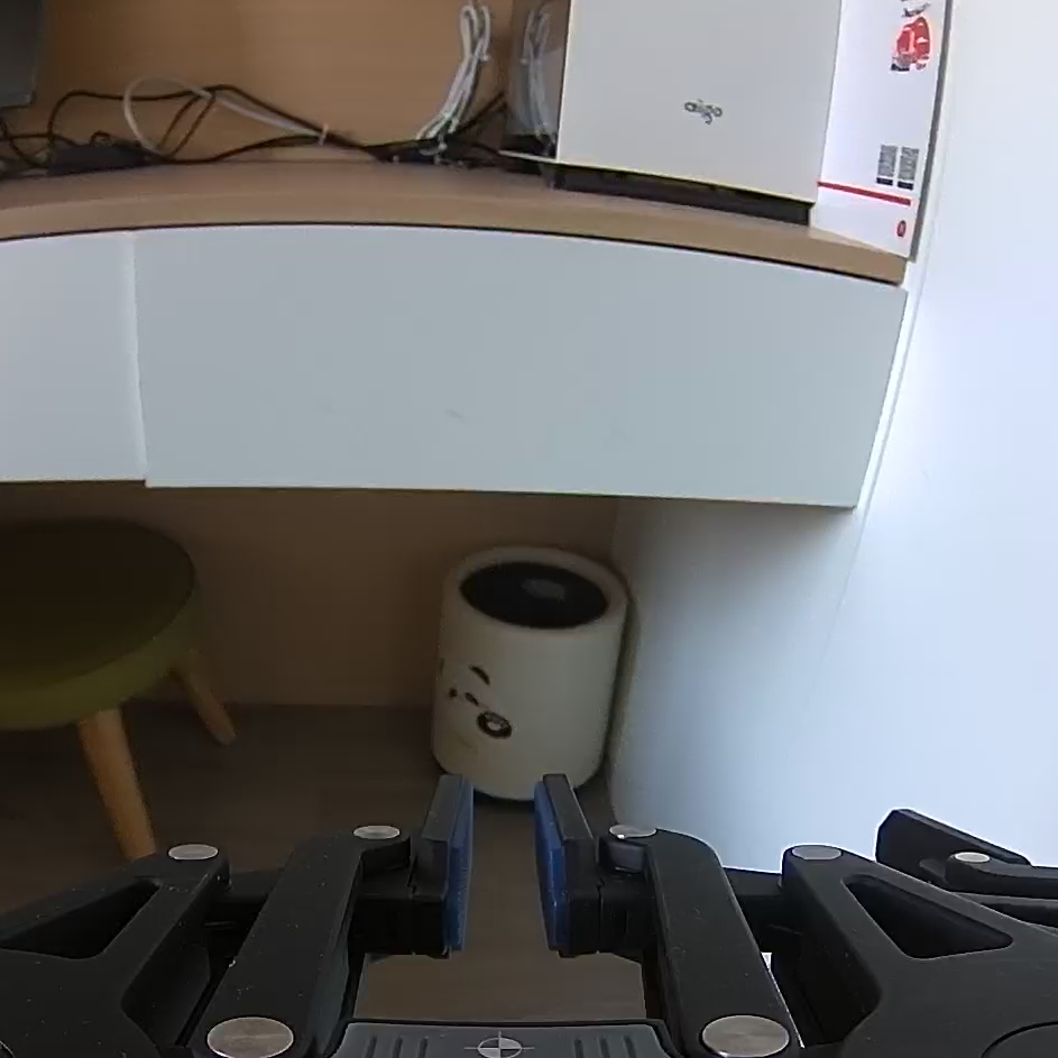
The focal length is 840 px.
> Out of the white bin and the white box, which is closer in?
the white box
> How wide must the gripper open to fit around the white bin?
261 mm
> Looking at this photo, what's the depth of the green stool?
939 mm
